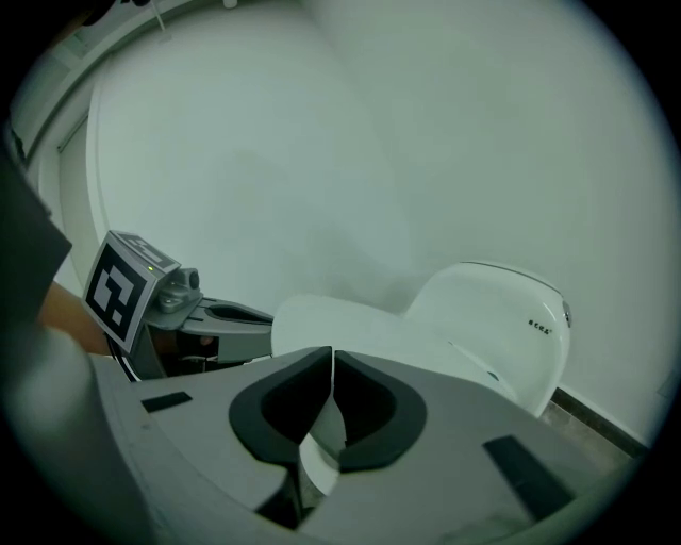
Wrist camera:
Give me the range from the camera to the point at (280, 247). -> about 62.3 centimetres
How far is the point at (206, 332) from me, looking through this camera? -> about 10.2 centimetres
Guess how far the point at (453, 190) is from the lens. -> about 45.1 centimetres
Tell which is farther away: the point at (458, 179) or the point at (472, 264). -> the point at (458, 179)
